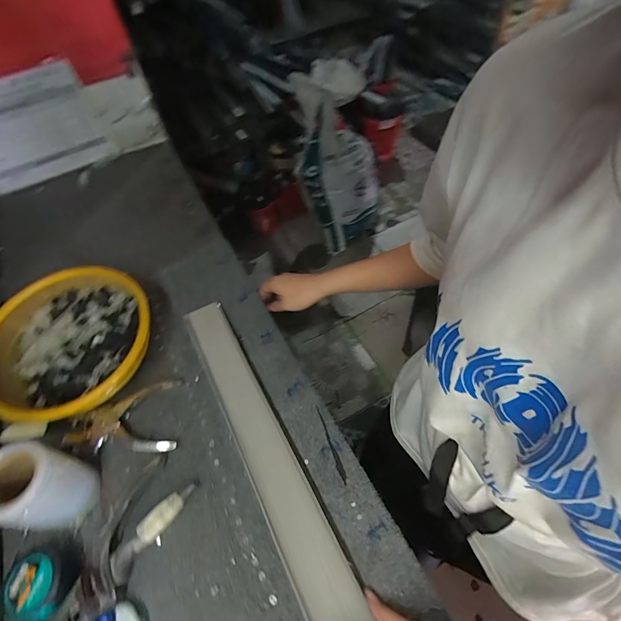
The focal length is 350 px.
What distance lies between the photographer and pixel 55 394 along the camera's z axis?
1.670 feet

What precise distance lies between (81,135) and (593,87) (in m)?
1.021

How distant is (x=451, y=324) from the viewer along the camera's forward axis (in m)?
0.271

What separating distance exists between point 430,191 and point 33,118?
3.048 ft

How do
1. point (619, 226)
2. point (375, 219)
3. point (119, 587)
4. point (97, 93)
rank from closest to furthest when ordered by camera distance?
point (619, 226)
point (119, 587)
point (97, 93)
point (375, 219)

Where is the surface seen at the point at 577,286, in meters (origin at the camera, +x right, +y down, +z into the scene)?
(0.148, -0.013, 0.196)

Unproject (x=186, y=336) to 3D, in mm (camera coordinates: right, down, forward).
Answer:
(-203, 42, 580)

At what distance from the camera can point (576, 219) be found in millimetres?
186

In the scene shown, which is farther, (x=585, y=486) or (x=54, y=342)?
(x=54, y=342)

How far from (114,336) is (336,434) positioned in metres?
0.358

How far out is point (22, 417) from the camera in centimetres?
44.3

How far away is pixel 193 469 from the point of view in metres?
0.453

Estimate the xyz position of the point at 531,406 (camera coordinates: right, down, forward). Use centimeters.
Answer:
(15.9, 6.9, 25.5)

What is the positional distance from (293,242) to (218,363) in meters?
1.438

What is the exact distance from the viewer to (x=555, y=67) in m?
0.200

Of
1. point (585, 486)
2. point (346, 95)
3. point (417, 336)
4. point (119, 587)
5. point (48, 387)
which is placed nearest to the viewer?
point (585, 486)

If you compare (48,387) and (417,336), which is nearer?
(48,387)

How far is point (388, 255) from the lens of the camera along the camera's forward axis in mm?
513

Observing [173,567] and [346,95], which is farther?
[346,95]

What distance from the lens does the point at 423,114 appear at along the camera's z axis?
8.154 ft

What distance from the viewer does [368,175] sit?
165.6 centimetres

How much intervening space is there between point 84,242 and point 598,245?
902 millimetres

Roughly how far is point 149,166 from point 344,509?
0.914m
